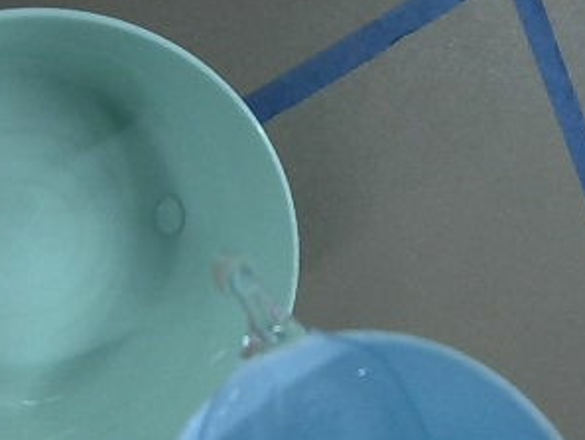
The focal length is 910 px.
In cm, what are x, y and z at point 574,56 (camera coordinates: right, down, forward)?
(9.3, -5.4, 29.9)

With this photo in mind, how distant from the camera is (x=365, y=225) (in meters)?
0.28

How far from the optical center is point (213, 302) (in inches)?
9.57

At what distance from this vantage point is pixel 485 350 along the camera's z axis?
0.31 m

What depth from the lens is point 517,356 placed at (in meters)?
0.32

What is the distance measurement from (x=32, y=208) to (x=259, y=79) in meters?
0.07

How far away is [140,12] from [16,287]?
0.08 metres

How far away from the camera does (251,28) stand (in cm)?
25.3

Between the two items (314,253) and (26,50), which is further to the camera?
(314,253)

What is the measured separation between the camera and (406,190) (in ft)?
0.93

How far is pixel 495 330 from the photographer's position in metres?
0.31

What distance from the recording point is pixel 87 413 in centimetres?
24.3

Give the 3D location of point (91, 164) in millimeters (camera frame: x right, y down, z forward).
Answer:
(-52, -14, 237)

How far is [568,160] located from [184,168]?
0.461ft

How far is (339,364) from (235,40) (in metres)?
0.10

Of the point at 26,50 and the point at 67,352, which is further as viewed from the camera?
the point at 67,352

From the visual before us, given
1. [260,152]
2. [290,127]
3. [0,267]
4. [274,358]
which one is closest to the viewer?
[274,358]

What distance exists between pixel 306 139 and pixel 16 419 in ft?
0.36

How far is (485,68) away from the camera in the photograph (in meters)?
0.29

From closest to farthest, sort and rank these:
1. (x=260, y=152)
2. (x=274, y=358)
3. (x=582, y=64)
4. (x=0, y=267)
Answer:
(x=274, y=358)
(x=260, y=152)
(x=0, y=267)
(x=582, y=64)

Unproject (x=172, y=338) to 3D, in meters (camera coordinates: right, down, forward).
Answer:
(-0.032, 0.032, 0.247)

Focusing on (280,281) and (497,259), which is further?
(497,259)

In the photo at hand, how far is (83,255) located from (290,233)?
0.06 meters
